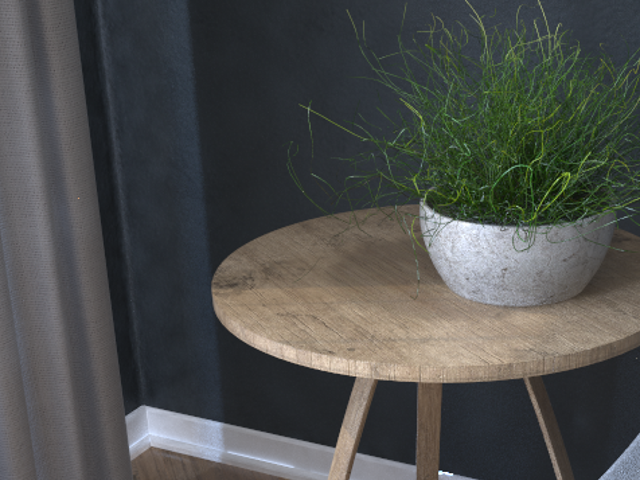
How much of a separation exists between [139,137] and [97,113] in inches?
3.3

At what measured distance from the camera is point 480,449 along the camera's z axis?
203cm

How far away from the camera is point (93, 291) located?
1.88m

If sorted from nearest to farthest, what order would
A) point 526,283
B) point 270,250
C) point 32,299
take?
point 526,283
point 270,250
point 32,299

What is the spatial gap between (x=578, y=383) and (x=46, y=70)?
3.12ft

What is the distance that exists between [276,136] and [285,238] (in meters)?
0.41

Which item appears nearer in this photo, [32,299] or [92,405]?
[32,299]

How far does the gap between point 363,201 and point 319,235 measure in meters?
0.33

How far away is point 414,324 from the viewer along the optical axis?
136cm

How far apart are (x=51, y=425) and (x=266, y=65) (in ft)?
2.25

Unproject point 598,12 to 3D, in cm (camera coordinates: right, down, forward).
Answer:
(40, -32, 172)

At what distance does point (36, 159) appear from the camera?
1720mm

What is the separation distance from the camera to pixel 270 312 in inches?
55.8

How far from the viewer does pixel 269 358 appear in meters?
2.20

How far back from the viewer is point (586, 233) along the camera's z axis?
4.15ft

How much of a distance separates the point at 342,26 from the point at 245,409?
0.76 meters

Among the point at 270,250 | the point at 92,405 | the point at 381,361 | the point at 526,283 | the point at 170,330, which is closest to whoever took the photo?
the point at 381,361

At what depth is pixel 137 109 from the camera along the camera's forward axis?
85.7 inches

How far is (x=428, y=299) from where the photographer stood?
4.71ft

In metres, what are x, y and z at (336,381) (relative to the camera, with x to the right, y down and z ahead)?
(0.03, 0.25, 2.14)

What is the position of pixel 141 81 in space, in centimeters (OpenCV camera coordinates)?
(-31, -28, 215)

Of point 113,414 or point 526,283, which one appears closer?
point 526,283

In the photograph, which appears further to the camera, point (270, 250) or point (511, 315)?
point (270, 250)
